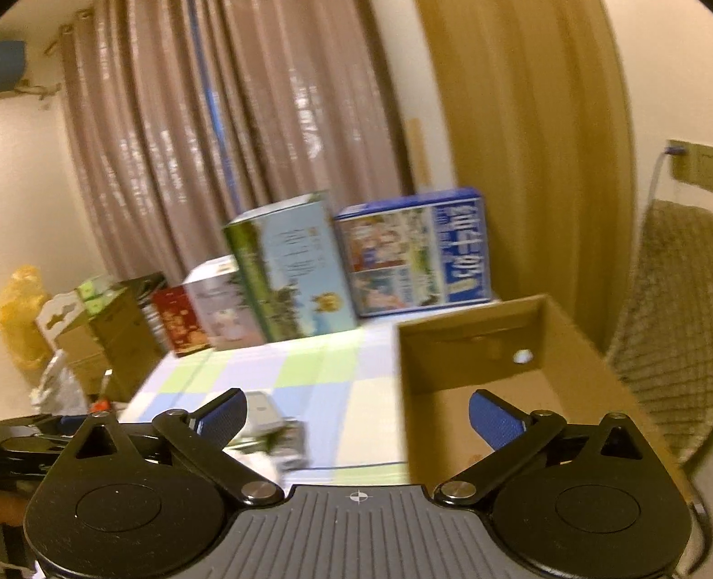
camera depth of point (477, 377):
45.7 centimetres
camera depth of point (315, 36):
120.4 centimetres
camera depth of point (378, 77):
125.5 centimetres
camera depth of point (248, 455):
40.9 centimetres
